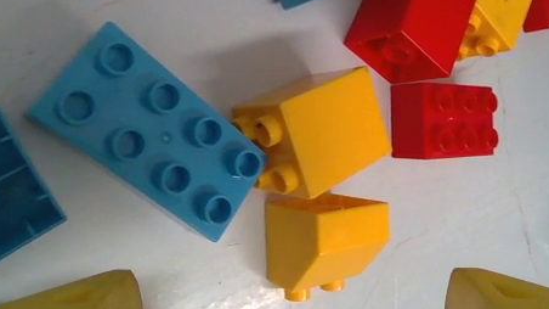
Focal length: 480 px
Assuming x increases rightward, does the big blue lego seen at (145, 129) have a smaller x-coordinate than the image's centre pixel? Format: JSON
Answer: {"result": "yes"}
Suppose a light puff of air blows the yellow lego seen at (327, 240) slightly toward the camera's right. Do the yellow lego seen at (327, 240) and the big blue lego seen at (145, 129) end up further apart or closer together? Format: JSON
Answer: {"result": "further apart"}
